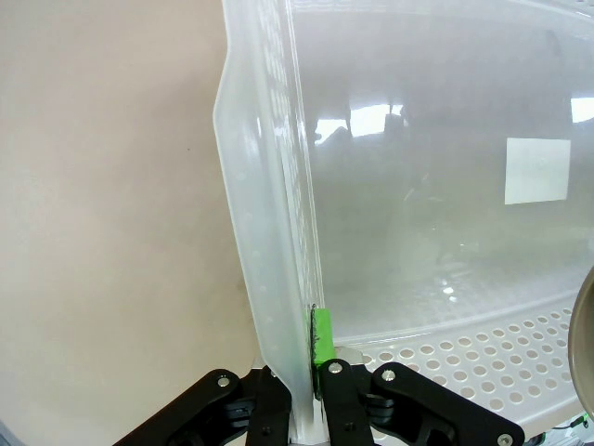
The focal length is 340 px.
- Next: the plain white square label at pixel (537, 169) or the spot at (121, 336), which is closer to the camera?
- Pretty sure it's the plain white square label at pixel (537, 169).
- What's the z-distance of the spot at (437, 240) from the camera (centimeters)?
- The camera is 16.7 centimeters from the spot at (437, 240).
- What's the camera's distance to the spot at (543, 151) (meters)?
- Somewhere near 0.147 meters.
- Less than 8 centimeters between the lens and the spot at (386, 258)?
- no
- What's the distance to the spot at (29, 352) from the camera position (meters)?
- It's roughly 0.211 meters from the lens.
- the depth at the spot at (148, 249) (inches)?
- The depth is 6.8 inches.
